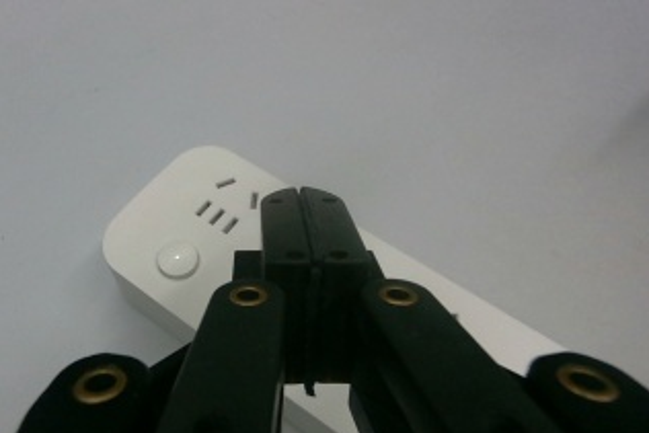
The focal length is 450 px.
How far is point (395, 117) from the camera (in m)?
0.237
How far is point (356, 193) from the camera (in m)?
0.212
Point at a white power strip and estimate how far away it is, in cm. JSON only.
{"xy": [185, 222], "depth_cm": 16.8}
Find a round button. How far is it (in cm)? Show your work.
Position in the image: (177, 255)
Edges: (157, 260), (198, 260)
Span in pixels = 198 − 157 = 41 px
True span ≈ 1.5 cm
Distance = focal length × true span / span in pixels = 450 × 1.5 / 41 = 16.5 cm
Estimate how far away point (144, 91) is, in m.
0.242
